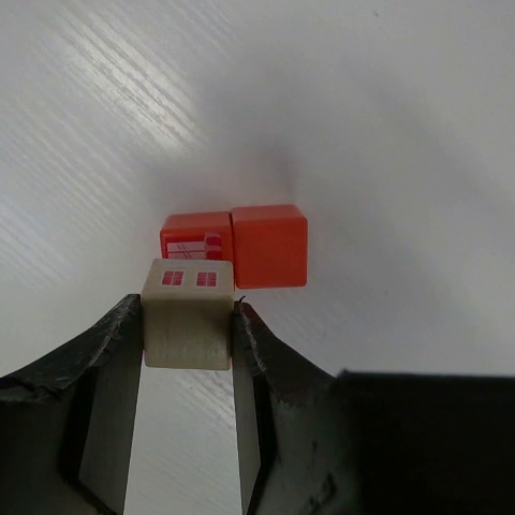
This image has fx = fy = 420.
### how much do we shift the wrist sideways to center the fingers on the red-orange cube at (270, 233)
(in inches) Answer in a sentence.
Measured sideways from the fingers, the position of the red-orange cube at (270, 233) is 1.3 inches right.

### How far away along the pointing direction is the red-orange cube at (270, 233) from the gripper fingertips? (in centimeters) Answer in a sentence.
Along the tool axis, the red-orange cube at (270, 233) sits beyond the tool tip by 3.5 centimeters.

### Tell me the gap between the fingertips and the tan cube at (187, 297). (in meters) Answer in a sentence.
From the end effector fingertips to the tan cube at (187, 297) it is 0.015 meters.

